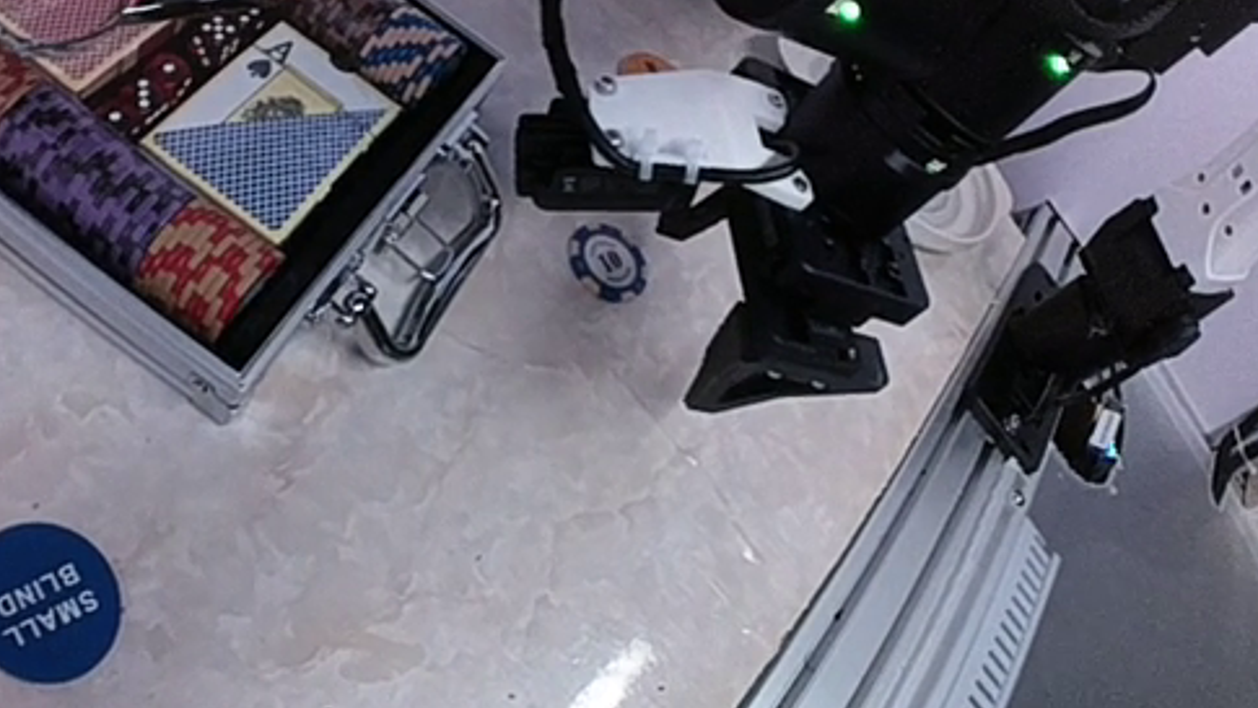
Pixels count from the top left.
[request] Which horizontal direction does the blue button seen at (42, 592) take toward the blue chip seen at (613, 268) in this image, right or left? Answer in JSON.
[reply] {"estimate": "right"}
[request] Is the blue chip at a smaller or larger distance from the camera than the blue button? Say closer or farther. Answer in JSON.
[reply] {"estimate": "farther"}
[request] Is the blue chip wider than 6.4cm across? Answer in JSON.
[reply] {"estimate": false}
[request] Picture-wise, does getting the blue chip to the blue button require moving it down or up? Answer in JSON.
[reply] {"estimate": "down"}
